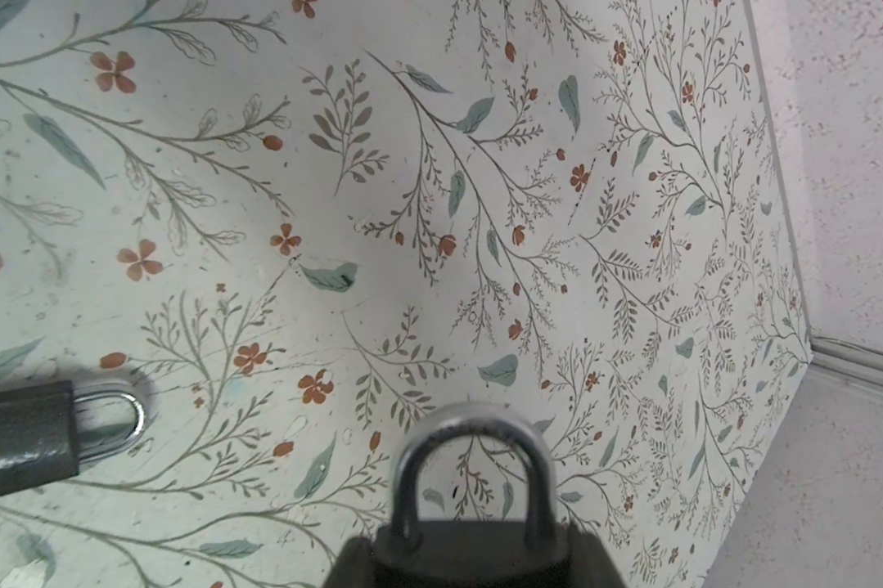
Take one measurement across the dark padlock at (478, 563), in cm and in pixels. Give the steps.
True size ≈ 2.9 cm
Opposite edges: (375, 563), (567, 563)
Size in the image = 567 - 375 = 192 px
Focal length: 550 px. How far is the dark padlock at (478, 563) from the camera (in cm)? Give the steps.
Distance from the camera = focal length · true size / size in the image = 550 · 2.9 / 192 = 8.3 cm
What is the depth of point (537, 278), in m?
0.345
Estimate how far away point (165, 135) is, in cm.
20.2
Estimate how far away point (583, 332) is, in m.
0.385
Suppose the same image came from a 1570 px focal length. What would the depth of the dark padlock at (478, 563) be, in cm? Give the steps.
Distance from the camera = focal length · true size / size in the image = 1570 · 2.9 / 192 = 23.7 cm
